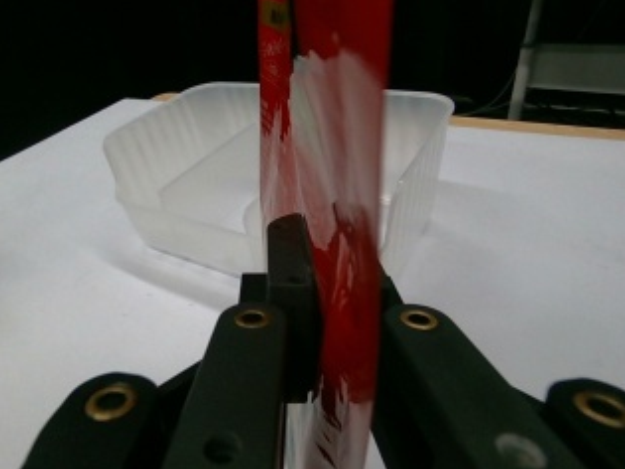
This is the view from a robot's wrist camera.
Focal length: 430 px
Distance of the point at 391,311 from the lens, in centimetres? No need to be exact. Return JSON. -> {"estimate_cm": 8}
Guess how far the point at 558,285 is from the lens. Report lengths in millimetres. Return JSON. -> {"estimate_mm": 278}
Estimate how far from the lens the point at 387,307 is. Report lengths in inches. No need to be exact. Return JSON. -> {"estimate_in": 3}
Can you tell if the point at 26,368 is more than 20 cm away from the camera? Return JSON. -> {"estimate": true}
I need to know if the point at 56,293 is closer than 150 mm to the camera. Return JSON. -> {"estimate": false}
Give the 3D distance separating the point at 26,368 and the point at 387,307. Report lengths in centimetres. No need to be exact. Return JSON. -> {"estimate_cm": 28}
